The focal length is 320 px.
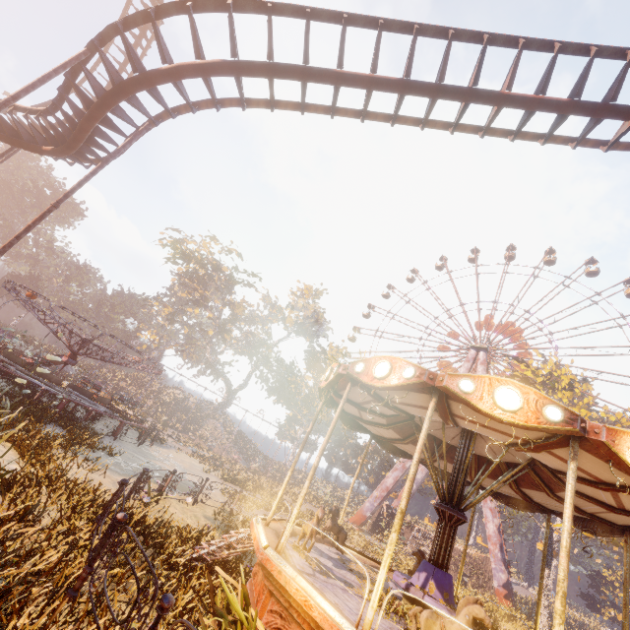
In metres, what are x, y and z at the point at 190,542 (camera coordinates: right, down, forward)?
(-3.25, 5.95, 8.22)

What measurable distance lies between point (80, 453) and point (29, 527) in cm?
628

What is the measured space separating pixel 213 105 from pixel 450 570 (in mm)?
42751

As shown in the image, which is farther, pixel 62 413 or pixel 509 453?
pixel 62 413

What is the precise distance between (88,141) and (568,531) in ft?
52.7

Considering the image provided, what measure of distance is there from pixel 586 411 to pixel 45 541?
31063 mm

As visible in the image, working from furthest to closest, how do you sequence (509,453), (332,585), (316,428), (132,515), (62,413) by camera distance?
(316,428) → (62,413) → (509,453) → (132,515) → (332,585)

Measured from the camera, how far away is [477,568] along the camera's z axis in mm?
31188

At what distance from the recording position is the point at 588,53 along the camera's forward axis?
8.14 m

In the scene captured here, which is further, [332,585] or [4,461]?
[4,461]

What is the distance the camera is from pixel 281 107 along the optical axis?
9539 millimetres

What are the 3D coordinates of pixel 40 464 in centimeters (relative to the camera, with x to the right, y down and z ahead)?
(-695, 378, 799)

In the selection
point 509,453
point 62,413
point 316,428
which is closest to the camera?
point 509,453

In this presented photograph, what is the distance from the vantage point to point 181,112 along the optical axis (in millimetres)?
9688

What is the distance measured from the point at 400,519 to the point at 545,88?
425 inches

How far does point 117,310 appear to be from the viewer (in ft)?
231

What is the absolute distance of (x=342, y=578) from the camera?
6500 millimetres

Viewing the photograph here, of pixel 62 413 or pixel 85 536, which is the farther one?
pixel 62 413

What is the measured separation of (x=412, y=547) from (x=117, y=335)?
66746 mm

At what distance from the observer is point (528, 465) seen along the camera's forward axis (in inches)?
300

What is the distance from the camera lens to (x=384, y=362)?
5.96 meters

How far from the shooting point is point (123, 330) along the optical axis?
70938mm

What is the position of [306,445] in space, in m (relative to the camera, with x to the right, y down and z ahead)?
(-2.04, 31.83, 76.88)
